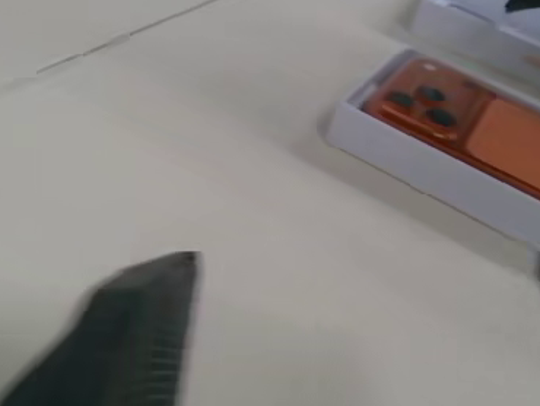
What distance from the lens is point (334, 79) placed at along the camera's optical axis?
0.989 feet

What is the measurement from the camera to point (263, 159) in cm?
23.4

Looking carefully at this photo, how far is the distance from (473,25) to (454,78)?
4.40 inches

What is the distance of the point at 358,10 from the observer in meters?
0.39

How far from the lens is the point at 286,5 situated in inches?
14.20

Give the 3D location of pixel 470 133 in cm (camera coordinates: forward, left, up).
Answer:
(24.6, -8.8, 3.0)

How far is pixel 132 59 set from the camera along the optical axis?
26.8 centimetres

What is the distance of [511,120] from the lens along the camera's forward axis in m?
0.27

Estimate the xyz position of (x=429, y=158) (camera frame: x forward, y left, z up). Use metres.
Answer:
(0.235, -0.067, 0.018)

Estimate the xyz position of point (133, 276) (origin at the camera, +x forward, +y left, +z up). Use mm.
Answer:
(89, 21, -11)

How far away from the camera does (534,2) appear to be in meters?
0.32

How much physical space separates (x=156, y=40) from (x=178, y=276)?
215mm

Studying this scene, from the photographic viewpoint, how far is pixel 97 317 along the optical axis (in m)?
0.08

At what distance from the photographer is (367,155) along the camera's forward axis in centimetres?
24.8

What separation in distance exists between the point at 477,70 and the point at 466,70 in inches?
0.42

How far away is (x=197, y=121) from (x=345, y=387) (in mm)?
132

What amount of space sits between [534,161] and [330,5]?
0.19m
